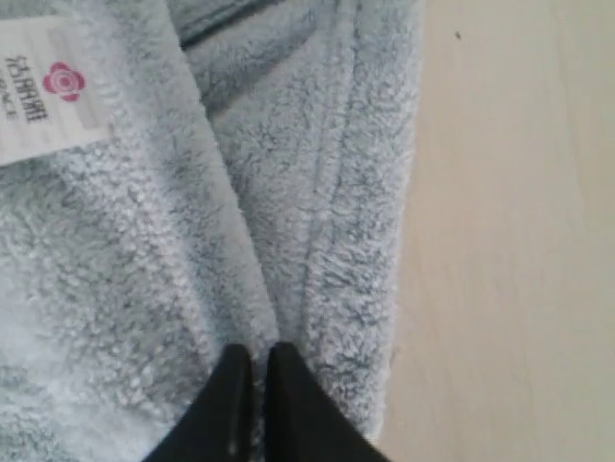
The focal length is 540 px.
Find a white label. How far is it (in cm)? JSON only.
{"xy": [6, 95], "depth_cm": 10.7}
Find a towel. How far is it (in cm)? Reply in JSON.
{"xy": [88, 276], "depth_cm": 11.2}
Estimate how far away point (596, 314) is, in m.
0.114
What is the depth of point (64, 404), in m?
0.112
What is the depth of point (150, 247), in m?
0.113
